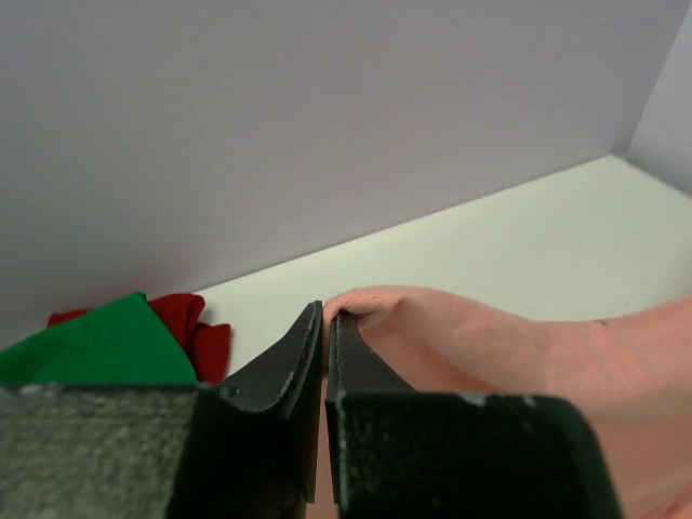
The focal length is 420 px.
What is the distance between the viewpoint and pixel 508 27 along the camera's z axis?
1.900 feet

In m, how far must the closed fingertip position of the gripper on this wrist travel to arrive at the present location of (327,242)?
0.56

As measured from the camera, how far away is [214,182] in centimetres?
55.3

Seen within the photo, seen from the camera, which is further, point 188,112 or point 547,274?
point 547,274

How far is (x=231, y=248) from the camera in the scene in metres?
0.63

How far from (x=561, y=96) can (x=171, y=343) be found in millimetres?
716

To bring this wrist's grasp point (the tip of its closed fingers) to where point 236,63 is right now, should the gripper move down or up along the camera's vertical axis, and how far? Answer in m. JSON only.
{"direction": "up", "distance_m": 0.240}

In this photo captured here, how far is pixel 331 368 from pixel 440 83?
589 millimetres

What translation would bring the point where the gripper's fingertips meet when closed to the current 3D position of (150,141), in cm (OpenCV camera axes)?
(-21.8, -15.8, 33.7)

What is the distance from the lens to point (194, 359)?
545 mm

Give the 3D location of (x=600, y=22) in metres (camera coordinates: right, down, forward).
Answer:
(0.391, -0.366, 0.638)

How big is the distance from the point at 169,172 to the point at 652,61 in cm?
82.8

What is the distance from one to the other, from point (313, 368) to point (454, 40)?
585 millimetres

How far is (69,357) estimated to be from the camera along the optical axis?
52.3 centimetres

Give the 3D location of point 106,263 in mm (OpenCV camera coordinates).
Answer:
(-320, 1, 565)

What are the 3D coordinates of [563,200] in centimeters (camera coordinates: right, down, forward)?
(39.8, -11.2, 76.2)

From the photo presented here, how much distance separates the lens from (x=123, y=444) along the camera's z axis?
31mm

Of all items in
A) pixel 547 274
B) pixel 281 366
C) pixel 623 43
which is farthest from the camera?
pixel 623 43

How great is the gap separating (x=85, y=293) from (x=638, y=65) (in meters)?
0.97

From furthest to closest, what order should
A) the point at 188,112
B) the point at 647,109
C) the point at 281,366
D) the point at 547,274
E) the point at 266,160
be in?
the point at 647,109, the point at 547,274, the point at 266,160, the point at 188,112, the point at 281,366

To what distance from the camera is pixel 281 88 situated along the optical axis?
1.666ft

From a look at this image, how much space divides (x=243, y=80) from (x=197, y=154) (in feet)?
0.35

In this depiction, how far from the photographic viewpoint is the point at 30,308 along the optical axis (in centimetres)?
56.6

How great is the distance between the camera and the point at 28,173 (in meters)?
0.46

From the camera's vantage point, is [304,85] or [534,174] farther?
[534,174]

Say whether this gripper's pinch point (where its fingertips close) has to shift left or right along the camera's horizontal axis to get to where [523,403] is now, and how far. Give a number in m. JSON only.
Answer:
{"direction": "right", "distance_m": 0.020}

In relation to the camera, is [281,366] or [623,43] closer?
[281,366]
